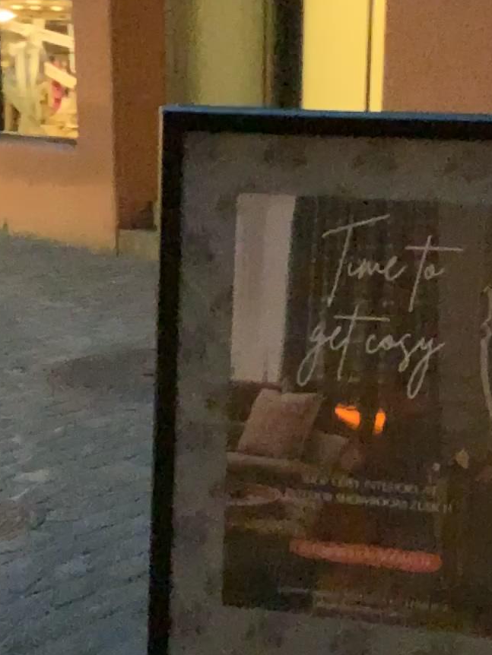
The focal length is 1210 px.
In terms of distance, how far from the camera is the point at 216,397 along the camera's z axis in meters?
1.76

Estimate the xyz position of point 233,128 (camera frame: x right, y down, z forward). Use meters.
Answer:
(-0.02, -0.28, 1.74)

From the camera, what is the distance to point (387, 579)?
1696 millimetres

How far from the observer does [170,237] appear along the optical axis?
177cm

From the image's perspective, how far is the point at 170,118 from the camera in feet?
5.94

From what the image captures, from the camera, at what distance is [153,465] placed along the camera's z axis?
180cm

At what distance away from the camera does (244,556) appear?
5.78 ft

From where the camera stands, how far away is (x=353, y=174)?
167 cm

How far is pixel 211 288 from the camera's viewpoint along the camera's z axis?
5.73 feet

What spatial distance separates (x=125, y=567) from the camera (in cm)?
282

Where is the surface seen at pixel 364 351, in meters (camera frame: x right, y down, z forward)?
(0.17, 0.03, 1.68)
